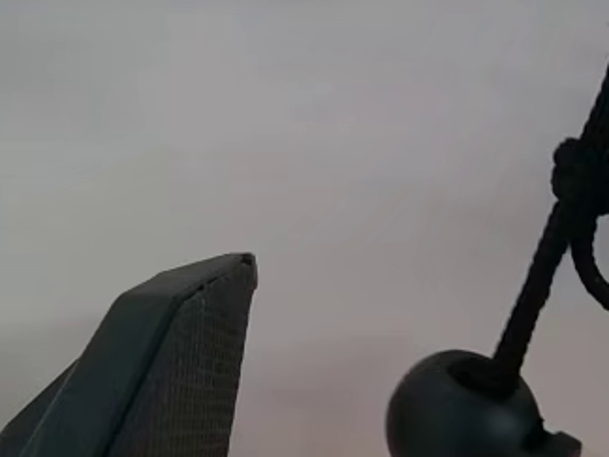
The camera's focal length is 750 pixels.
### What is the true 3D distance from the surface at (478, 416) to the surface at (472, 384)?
About 0.4cm.

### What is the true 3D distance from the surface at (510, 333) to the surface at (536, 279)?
About 0.8cm.

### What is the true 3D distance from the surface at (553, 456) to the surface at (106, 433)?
About 5.4cm.

